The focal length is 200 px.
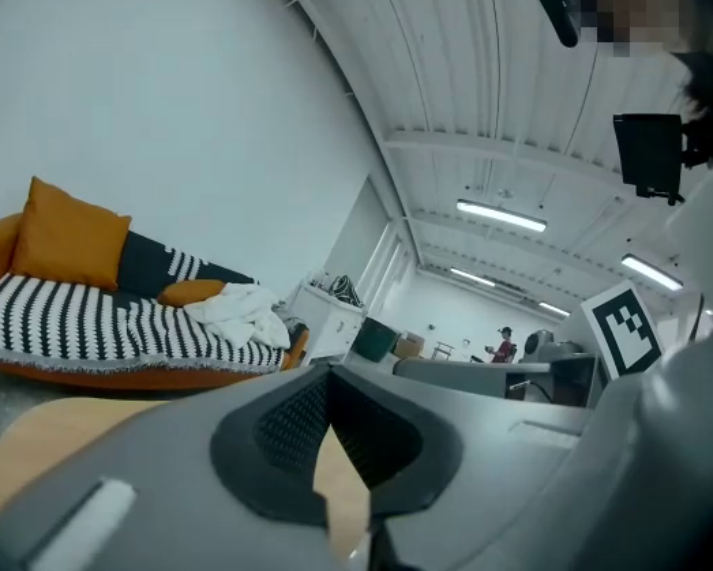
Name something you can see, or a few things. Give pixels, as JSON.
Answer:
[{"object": "worktop", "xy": [38, 439]}, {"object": "sofa", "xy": [100, 323]}]

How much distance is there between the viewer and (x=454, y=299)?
4981 millimetres

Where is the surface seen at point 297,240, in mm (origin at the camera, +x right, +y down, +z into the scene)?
(-537, -414, 1807)

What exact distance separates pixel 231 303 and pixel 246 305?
0.287ft

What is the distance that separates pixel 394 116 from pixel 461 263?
3.676m

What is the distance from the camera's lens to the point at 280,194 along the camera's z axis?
57.13 inches

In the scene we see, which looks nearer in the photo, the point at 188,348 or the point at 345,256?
the point at 188,348

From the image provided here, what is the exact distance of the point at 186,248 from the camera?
999 mm

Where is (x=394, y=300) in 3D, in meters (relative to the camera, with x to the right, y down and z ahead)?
(0.941, 0.373, 5.088)

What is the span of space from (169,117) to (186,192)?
0.443 metres

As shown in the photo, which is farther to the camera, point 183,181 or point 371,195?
point 371,195

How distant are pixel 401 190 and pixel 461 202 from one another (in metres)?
0.963

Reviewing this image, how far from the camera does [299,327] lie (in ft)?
4.224

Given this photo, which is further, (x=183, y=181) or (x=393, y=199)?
(x=393, y=199)

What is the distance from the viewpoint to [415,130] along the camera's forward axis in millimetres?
1927

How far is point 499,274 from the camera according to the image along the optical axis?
4309 mm

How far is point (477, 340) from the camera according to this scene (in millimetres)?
4679

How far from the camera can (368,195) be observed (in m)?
2.839
